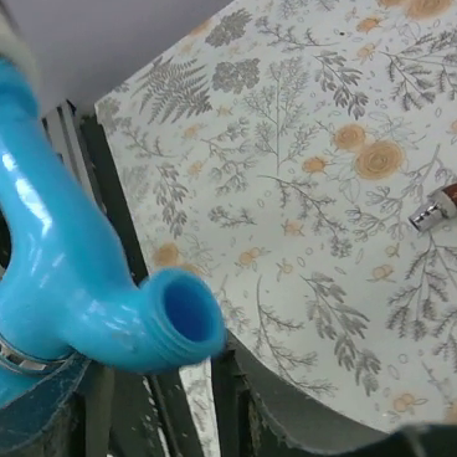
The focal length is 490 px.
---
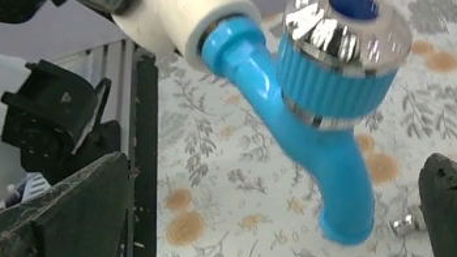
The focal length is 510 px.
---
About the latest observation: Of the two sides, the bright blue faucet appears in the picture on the right.
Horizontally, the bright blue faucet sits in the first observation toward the left.
